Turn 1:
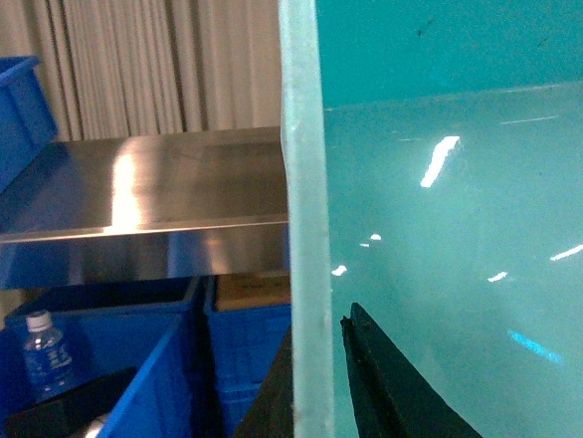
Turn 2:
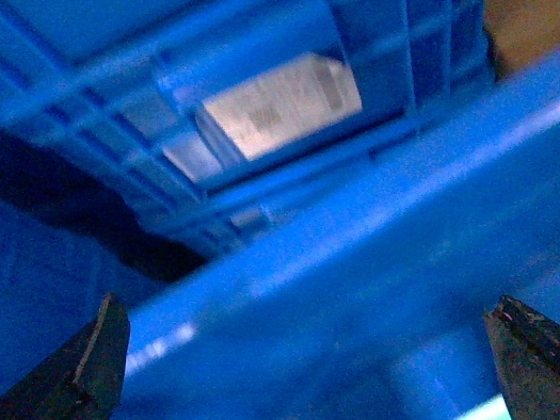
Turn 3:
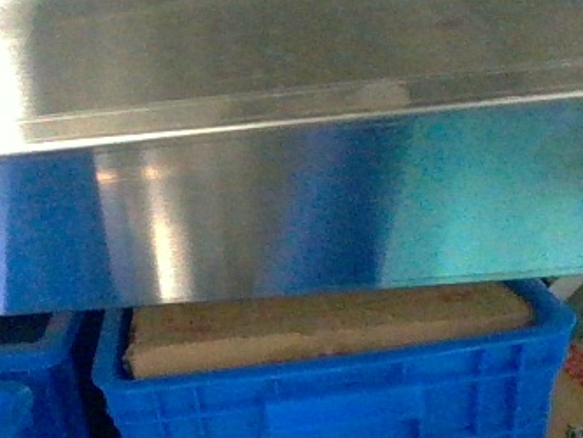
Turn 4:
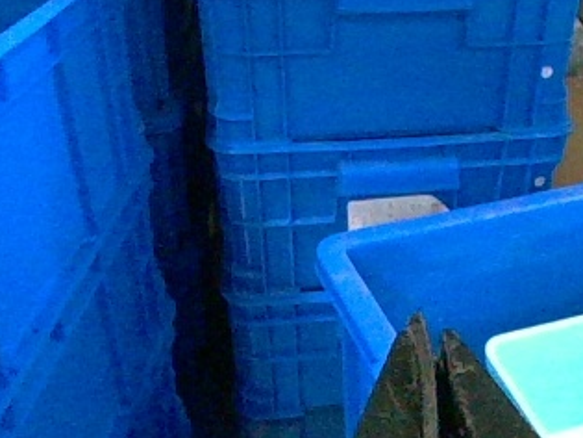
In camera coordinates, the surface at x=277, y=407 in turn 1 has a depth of 6.7 centimetres.
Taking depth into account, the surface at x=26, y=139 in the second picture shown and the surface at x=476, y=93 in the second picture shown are 30.3 centimetres apart.
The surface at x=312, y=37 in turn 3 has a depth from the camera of 33.8 centimetres.
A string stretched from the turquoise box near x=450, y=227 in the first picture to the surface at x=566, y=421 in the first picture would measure 8.3 centimetres.
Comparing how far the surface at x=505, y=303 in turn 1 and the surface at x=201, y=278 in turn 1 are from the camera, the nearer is the surface at x=505, y=303 in turn 1.
